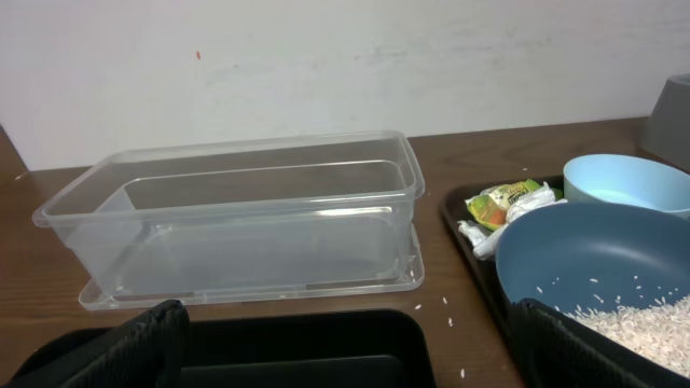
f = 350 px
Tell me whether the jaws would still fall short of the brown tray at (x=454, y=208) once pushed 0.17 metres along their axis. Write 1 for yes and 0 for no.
1

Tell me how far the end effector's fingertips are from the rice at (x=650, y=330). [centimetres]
28.3 centimetres away.

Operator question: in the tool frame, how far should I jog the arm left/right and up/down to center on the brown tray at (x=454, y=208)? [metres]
Move 0.125 metres to the right and 0.123 metres down.

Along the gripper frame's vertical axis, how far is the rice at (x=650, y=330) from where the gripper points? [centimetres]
In gripper coordinates, the vertical correction needed to align with the rice at (x=650, y=330) is 12.9 centimetres down.

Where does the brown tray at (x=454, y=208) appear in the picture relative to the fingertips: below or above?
The brown tray at (x=454, y=208) appears above the fingertips in the picture.

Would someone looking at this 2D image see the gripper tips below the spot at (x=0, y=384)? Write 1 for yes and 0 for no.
0.

